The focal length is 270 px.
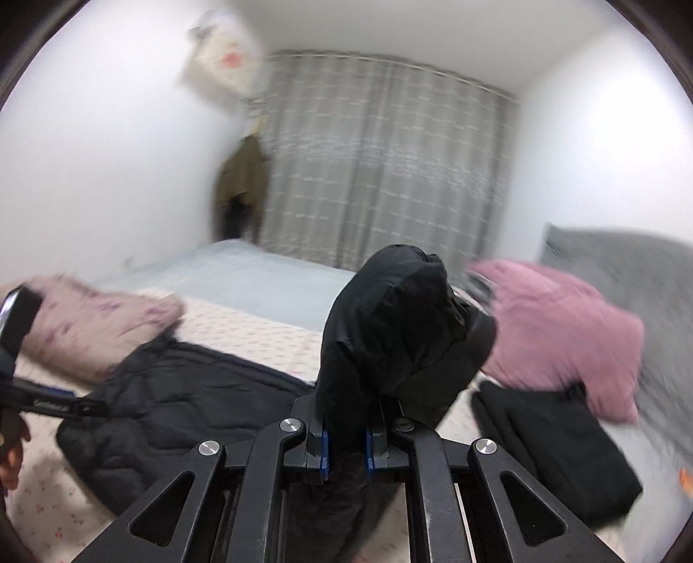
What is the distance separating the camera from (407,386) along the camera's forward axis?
95 mm

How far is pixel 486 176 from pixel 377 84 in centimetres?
139.1

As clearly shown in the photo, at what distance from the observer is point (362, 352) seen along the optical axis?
0.077m

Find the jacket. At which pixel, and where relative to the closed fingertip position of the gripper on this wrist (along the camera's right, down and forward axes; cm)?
[390,325], offset (1.1, -3.0, -5.2)

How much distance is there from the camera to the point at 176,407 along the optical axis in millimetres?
299

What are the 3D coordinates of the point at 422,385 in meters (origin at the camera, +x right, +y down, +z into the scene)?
(0.029, 0.032, 0.097)

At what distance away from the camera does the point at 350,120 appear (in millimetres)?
2099

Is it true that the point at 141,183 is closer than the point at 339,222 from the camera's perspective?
Yes

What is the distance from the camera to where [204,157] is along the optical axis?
1.748 metres

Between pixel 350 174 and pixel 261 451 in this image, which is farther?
pixel 350 174

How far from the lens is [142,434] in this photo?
23.3 cm

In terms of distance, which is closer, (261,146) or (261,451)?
(261,451)

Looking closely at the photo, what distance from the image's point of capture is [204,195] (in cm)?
193.7

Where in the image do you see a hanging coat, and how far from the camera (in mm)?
(242, 177), 2062 mm

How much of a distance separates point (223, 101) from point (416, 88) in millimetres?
1805

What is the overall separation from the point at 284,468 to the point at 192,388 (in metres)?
0.366

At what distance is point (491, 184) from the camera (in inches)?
82.94

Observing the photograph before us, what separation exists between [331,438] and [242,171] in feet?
8.213

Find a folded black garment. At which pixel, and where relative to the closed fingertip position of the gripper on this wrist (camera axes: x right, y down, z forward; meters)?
[550,446], offset (0.323, 0.192, 0.159)

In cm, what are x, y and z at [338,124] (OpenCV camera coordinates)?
(-8.6, -169.4, 211.9)
